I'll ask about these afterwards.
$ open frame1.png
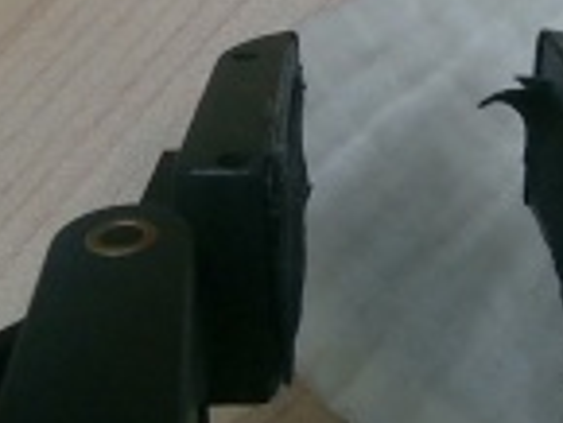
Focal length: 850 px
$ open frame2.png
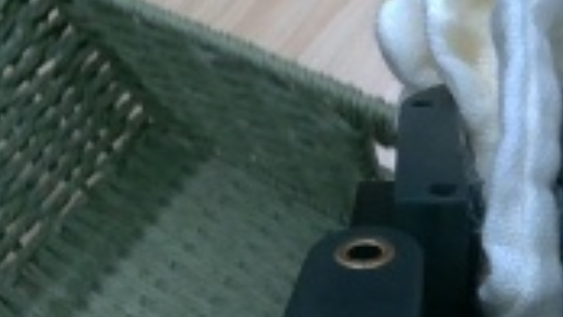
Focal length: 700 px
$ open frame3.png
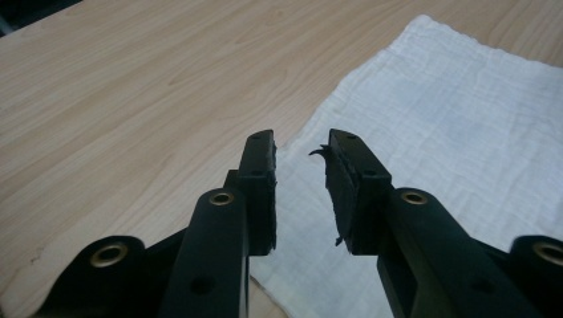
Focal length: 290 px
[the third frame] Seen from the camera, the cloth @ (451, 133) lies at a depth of 22 cm.
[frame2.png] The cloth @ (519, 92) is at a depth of 9 cm.
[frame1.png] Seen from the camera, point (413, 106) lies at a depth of 13 cm.
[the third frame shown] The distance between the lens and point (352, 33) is 28 cm.
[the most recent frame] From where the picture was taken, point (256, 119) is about 23 cm away.
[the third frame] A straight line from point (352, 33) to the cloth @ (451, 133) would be 13 cm long.
